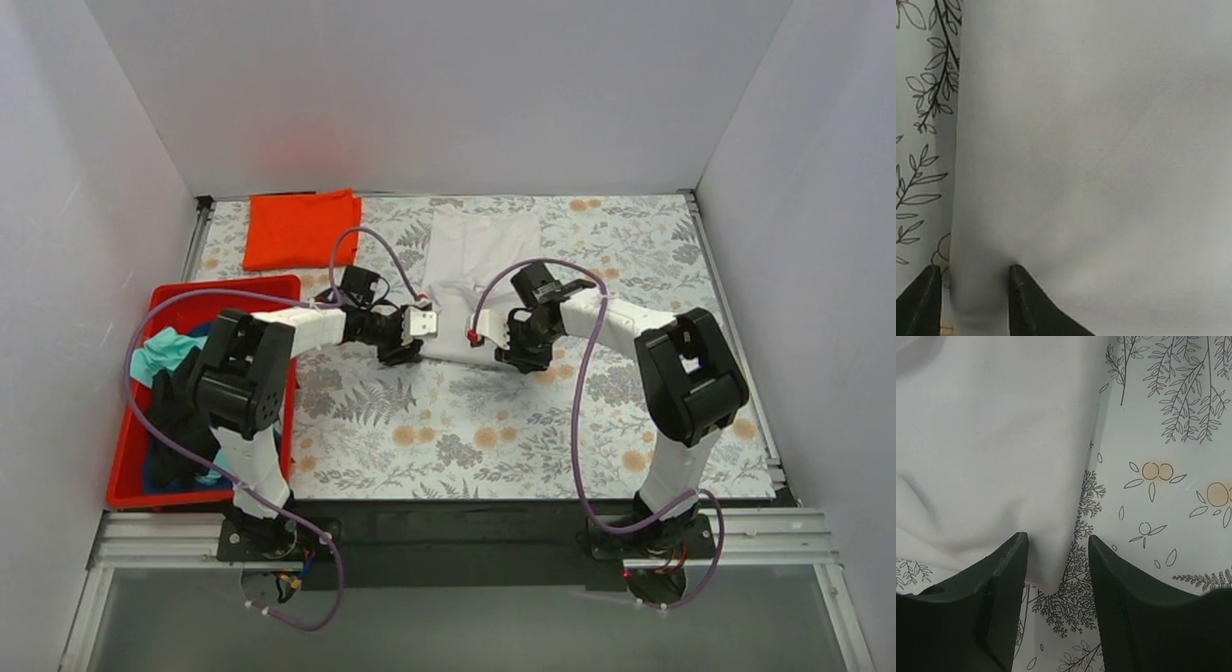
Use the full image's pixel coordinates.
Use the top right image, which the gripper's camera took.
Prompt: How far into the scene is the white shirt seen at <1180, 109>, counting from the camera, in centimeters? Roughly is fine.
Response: 14

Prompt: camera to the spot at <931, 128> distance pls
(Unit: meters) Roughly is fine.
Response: 0.13

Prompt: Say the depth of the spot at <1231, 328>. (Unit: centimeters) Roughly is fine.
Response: 17

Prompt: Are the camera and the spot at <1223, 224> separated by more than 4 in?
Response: yep

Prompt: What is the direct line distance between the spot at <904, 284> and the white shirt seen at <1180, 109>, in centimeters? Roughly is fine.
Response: 9

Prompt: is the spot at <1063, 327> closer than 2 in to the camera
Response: nope

